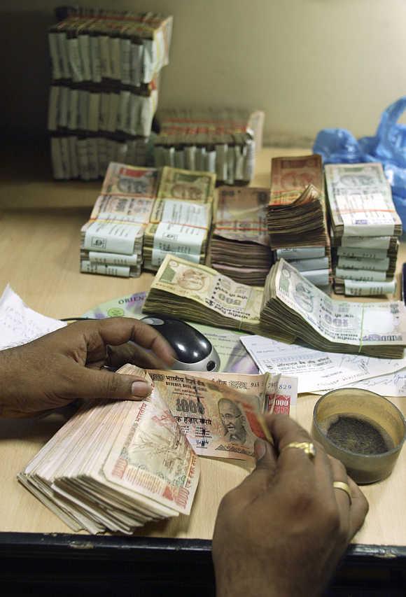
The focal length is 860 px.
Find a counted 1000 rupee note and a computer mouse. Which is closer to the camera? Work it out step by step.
Counted 1000 rupee note: at (223, 409), depth ≈ 79.9 cm
Computer mouse: at (186, 343), depth ≈ 88.9 cm
Compare the depths: 79.9 < 88.9
Closer to the camera: counted 1000 rupee note
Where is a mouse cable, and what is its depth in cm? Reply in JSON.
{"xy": [78, 319], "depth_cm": 96.8}
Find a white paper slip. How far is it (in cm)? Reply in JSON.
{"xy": [111, 236], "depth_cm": 106.7}
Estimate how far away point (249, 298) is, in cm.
100.3
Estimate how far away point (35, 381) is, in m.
0.796
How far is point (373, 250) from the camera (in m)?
1.032
